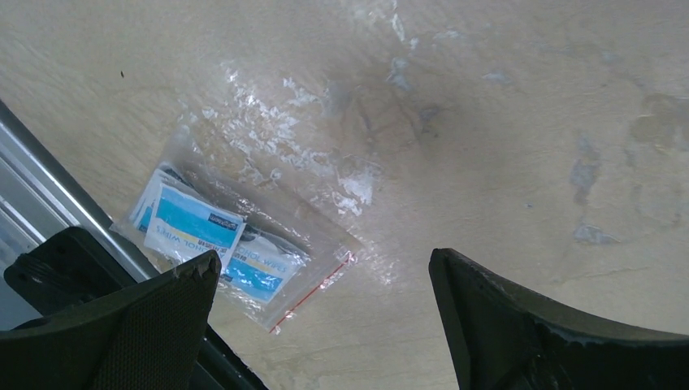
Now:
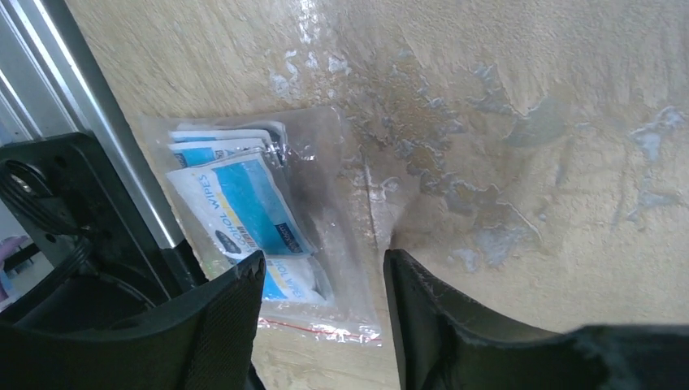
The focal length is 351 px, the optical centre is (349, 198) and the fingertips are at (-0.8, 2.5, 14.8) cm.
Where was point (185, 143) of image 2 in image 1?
[140, 213]
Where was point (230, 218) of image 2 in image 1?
[189, 240]
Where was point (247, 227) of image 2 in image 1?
[202, 237]
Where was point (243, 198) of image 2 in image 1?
[180, 218]
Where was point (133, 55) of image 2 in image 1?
[90, 159]
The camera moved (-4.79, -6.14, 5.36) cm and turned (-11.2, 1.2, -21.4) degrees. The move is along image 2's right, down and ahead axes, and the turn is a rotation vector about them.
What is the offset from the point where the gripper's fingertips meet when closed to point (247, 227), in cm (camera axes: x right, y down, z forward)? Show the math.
Match in image 1: (202, 237)
Lens distortion: small
Without the rotation = (202, 237) rotated by (11.2, -1.2, 21.4) degrees = (200, 111)
Parallax in y = 111 − 227 = -116 px
Pixels from centre = 111 − 198 = -87 px
Depth = (focal length × move down − pixels from centre × move ahead) ÷ parallax = (351 × (-6.14) − (-87) × 5.36) ÷ (-116) = (-2155.14 − (-466.32)) ÷ (-116) = -1688.82 ÷ (-116) = 14.6 cm
Right of the camera = (x − centre x) × depth ÷ focal length = (247 − 349) × 14.6 ÷ 351 = -4.2 cm
Down from the camera = (y − centre y) × depth ÷ focal length = (227 − 198) × 14.6 ÷ 351 = 1.2 cm
From the fingertips = (right, down, depth) − fingertips = (-4.2, 1.2, 14.6) − (-0.8, 2.5, 14.8) = (-3.4, -1.3, -0.2) cm
Would closing now pinch that exact spot? maybe
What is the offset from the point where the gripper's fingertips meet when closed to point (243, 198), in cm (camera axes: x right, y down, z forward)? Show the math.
Match in image 1: (180, 218)
Lens distortion: small
Without the rotation = (180, 218) rotated by (11.2, -1.2, 21.4) degrees = (184, 83)
Parallax in y = 83 − 198 = -115 px
Pixels from centre = 83 − 198 = -115 px
Depth = (focal length × move down − pixels from centre × move ahead) ÷ parallax = (351 × (-6.14) − (-115) × 5.36) ÷ (-115) = (-2155.14 − (-616.4)) ÷ (-115) = -1538.74 ÷ (-115) = 13.4 cm
Right of the camera = (x − centre x) × depth ÷ focal length = (243 − 349) × 13.4 ÷ 351 = -4.0 cm
Down from the camera = (y − centre y) × depth ÷ focal length = (198 − 198) × 13.4 ÷ 351 = 0.0 cm
From the fingertips = (right, down, depth) − fingertips = (-4.0, 0.0, 13.4) − (-0.8, 2.5, 14.8) = (-3.2, -2.5, -1.4) cm
Would closing now pinch that exact spot? no
